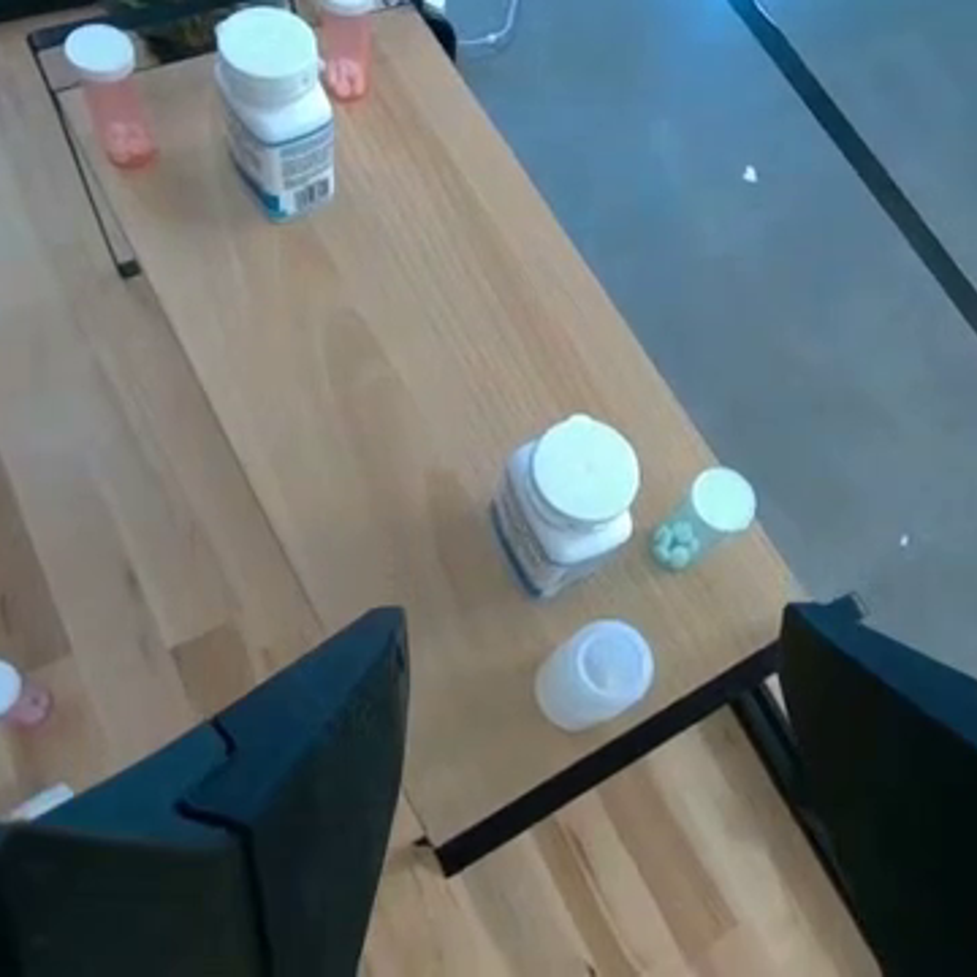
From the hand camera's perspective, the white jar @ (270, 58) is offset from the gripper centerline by 9.5 centimeters up.
